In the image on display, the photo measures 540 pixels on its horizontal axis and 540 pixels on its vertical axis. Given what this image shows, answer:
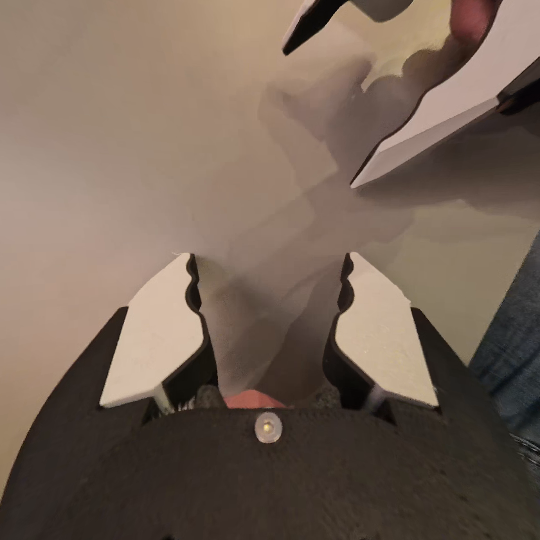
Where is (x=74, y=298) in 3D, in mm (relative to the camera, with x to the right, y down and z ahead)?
(-120, 17, 139)

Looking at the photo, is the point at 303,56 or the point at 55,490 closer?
the point at 55,490

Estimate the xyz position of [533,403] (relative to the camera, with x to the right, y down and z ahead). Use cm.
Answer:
(19.2, 9.7, 16.5)

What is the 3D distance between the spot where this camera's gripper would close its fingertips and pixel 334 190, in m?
0.06

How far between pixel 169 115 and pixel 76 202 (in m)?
0.08

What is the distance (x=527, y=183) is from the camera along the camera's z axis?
0.15 metres

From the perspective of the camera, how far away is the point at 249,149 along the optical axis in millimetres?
150

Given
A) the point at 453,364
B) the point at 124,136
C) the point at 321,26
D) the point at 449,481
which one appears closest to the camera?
the point at 449,481

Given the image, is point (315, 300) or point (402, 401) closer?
point (402, 401)

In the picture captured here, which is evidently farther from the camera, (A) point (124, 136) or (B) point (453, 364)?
(A) point (124, 136)

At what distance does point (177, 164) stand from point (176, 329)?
118 millimetres

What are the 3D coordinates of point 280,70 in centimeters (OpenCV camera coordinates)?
(0.7, -13.8, 15.6)

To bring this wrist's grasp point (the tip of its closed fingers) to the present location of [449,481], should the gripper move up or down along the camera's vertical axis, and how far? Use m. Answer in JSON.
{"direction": "down", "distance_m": 0.050}

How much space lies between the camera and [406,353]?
0.07 meters

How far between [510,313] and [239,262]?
222mm

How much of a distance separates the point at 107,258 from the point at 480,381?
0.30m

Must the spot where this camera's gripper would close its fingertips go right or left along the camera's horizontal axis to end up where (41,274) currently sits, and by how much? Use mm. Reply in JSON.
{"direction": "left", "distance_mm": 141}

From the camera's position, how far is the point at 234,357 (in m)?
0.14

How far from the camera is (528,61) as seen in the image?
8.3 cm

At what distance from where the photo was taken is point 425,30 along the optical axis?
16.0cm

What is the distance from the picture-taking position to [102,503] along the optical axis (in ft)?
0.13

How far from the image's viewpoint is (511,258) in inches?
5.63

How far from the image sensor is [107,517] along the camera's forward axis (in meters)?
0.04

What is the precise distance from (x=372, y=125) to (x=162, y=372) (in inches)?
7.21

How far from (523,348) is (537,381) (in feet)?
0.08

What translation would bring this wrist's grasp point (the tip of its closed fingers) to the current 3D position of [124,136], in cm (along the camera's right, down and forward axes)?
(-9.6, -7.8, 0.7)

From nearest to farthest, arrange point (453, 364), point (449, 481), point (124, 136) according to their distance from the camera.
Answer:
point (449, 481)
point (453, 364)
point (124, 136)
